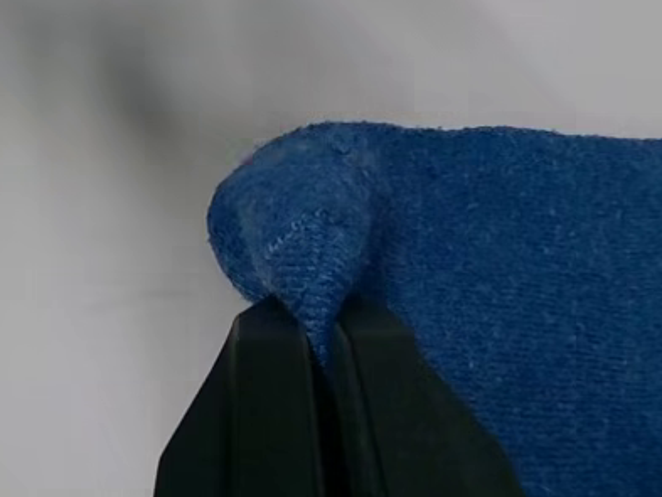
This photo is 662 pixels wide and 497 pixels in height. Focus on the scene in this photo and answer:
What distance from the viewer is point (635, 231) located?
125mm

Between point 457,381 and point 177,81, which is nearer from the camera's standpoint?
point 457,381

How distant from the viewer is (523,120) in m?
0.149

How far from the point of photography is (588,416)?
0.343ft

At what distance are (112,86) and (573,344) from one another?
0.130m

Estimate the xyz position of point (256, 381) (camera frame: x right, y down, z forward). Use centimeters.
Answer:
(-0.8, 1.4, 7.0)

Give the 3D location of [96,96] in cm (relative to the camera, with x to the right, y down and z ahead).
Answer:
(-6.3, -4.1, 17.0)

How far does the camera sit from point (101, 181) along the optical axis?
0.154 meters

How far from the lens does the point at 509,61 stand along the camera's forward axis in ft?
0.534

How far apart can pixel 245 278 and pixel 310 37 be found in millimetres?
94

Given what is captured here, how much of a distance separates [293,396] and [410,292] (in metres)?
0.046

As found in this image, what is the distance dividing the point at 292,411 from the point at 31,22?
174 mm

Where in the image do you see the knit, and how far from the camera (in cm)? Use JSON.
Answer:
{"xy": [295, 238], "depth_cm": 9.0}

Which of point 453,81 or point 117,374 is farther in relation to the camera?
point 453,81

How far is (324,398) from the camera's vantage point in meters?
0.076

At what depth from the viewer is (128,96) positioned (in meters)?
0.169

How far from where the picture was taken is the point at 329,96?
163 millimetres
